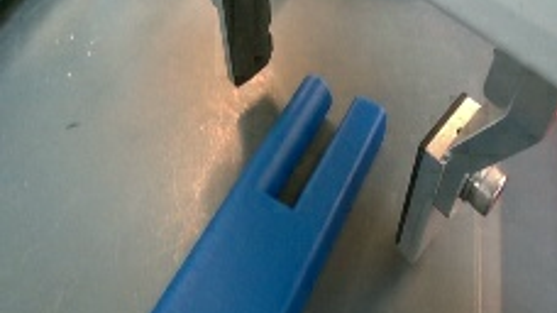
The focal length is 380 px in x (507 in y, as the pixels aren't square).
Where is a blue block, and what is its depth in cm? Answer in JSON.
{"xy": [230, 309], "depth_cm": 11.3}
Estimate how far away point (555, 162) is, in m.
0.155
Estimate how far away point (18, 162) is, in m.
0.163
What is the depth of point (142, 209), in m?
0.150
